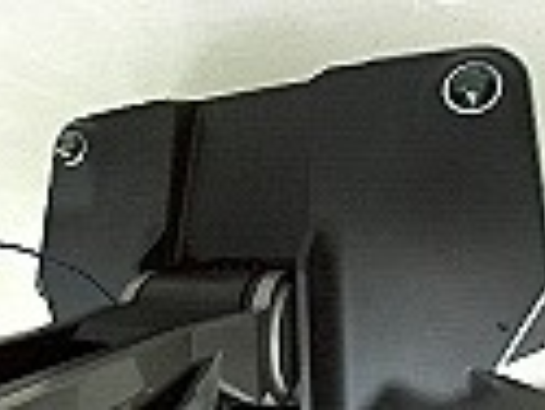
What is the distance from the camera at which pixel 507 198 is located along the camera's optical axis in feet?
1.218

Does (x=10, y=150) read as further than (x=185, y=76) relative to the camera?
Yes

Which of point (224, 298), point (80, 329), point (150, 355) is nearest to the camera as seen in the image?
point (150, 355)

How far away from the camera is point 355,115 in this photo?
429 mm

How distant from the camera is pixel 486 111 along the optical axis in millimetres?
384

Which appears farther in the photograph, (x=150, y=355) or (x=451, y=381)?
(x=451, y=381)

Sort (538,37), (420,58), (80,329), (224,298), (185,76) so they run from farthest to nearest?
(185,76)
(538,37)
(420,58)
(224,298)
(80,329)

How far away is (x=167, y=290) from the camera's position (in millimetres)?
387

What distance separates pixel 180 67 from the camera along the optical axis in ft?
2.824

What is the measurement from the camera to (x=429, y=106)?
40.3cm

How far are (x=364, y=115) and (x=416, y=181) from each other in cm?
9.1

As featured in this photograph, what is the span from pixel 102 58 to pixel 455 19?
0.769 meters

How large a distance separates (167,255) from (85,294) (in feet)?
0.455

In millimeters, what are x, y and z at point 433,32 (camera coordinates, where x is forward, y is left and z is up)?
(676, -280, 300)

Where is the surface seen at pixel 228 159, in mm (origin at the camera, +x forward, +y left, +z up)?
(531, 58, 62)

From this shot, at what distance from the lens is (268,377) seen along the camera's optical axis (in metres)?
0.343

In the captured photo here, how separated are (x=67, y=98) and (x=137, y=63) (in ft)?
0.709

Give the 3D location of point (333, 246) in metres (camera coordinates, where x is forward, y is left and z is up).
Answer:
(0.412, -0.064, -0.043)

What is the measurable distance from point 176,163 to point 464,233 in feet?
1.179

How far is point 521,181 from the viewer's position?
0.369m

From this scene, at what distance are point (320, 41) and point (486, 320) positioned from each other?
1.919 feet

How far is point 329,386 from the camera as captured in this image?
38.6 centimetres

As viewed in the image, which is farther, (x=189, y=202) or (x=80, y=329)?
(x=189, y=202)
